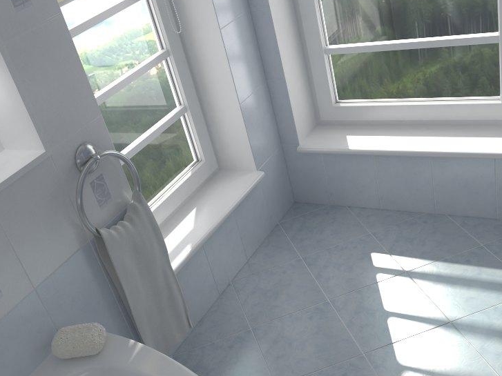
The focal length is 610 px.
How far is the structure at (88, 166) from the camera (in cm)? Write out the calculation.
Edge pixels: (93, 146), (93, 236)
Physical span ≈ 29.4 cm
Span in the image = 236 − 146 = 90 px
Depth = focal length × physical span / span in the image = 610 × 29.4 / 90 = 199.3 cm
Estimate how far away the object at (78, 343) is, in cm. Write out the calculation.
Edge pixels: (51, 344), (105, 337)
Physical span ≈ 16.9 cm
Span in the image = √((105 − 51)² + (344 − 337)²) = 54 px
Depth = focal length × physical span / span in the image = 610 × 16.9 / 54 = 190.9 cm
